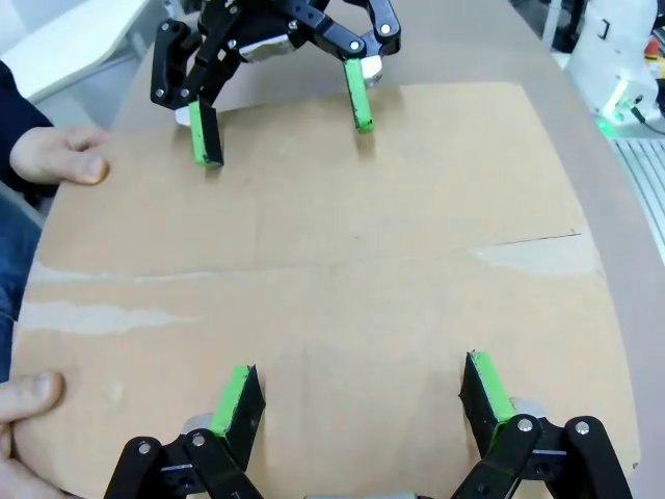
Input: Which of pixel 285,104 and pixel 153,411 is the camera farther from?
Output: Pixel 285,104
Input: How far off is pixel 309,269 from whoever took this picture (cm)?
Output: About 17.7 centimeters
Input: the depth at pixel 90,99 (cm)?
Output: About 85.8 centimeters
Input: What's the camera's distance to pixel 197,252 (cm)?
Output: About 19.0 centimeters
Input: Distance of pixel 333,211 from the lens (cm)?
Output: About 19.2 centimeters
